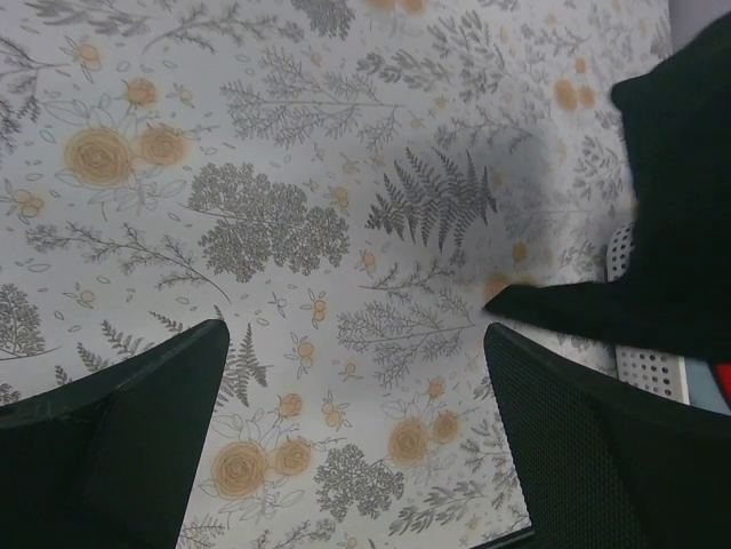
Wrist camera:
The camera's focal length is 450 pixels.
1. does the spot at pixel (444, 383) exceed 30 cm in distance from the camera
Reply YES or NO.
YES
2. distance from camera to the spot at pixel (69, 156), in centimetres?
28.9 cm
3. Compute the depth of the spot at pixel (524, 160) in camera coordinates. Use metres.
0.485 m
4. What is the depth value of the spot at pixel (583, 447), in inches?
3.3 in
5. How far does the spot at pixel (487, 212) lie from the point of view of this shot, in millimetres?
453 mm
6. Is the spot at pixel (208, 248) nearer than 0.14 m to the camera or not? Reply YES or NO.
NO
